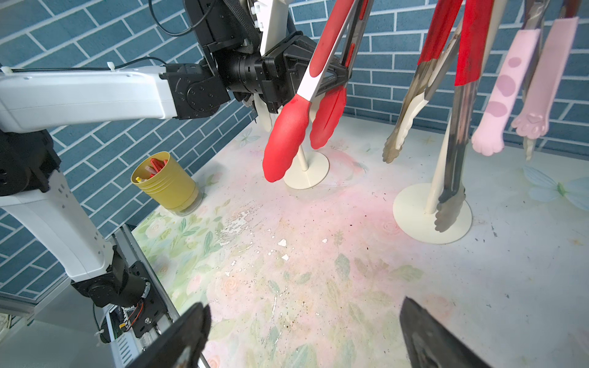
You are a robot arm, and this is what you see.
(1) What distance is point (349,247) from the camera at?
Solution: About 44.2 cm
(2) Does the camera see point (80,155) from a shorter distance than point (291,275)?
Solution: No
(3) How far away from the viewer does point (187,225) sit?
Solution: About 62.1 cm
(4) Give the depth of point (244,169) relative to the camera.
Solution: About 70.6 cm
